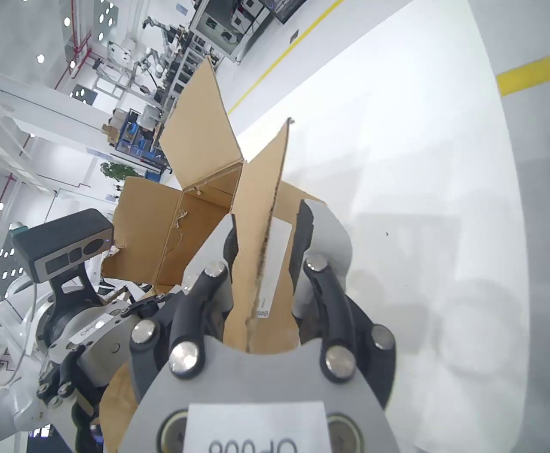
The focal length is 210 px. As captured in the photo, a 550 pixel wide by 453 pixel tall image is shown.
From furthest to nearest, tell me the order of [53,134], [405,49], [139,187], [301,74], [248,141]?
[53,134]
[301,74]
[248,141]
[139,187]
[405,49]

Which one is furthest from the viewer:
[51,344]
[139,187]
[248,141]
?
[248,141]

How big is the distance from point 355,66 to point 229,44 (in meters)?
3.618

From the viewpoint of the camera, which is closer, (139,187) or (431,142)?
(431,142)

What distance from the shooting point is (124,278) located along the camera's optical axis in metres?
0.449

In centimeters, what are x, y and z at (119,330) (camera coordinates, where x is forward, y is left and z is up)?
(17.8, 13.2, -9.9)

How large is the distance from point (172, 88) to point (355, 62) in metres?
5.063

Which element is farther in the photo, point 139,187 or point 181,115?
point 139,187

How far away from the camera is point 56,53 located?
460.0 cm

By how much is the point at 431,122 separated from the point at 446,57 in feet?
0.297

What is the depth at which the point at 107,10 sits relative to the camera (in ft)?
14.591

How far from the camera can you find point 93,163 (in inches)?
220.94

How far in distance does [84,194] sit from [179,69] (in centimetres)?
449.4

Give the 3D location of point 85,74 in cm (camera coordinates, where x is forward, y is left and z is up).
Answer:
(488.3, 463.6, 370.5)

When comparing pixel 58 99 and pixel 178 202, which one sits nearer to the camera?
pixel 178 202

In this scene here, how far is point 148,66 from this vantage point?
4.295m

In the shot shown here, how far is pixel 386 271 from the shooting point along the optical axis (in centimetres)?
23.0

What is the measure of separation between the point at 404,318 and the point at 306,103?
1.422 ft

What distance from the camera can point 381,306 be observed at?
0.736 ft

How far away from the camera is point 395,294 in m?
0.216

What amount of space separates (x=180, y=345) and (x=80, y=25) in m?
8.193

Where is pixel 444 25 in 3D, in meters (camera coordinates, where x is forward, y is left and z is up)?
(0.236, -0.235, 0.256)

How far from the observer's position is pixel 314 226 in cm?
9.7
